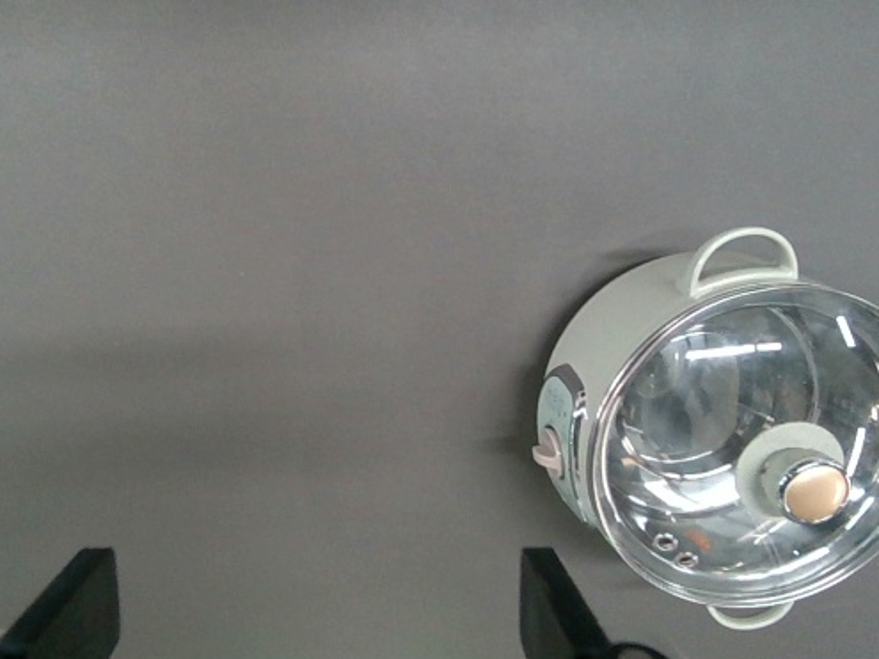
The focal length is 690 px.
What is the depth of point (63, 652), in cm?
12.5
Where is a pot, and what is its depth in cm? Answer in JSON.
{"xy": [727, 414], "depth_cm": 54.7}
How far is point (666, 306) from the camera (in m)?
0.470
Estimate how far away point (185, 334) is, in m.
0.580
